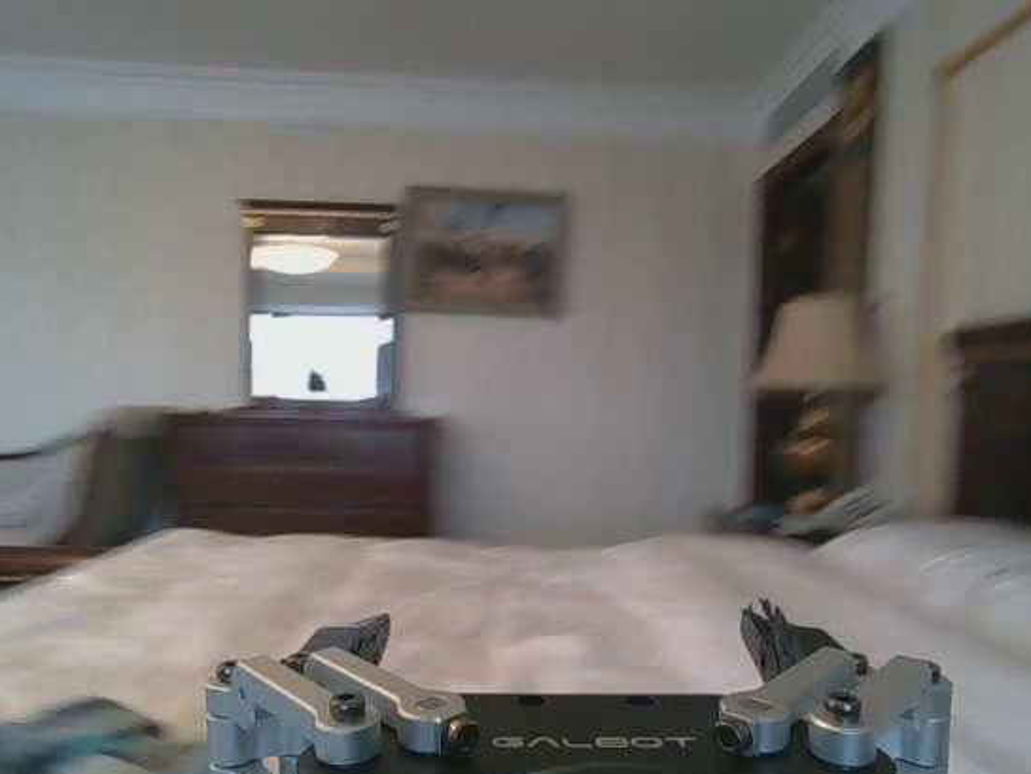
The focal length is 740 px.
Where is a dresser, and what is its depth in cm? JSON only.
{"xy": [258, 472], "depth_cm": 320.3}
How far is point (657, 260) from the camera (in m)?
3.739
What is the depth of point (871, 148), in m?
2.602
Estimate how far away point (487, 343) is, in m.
3.711
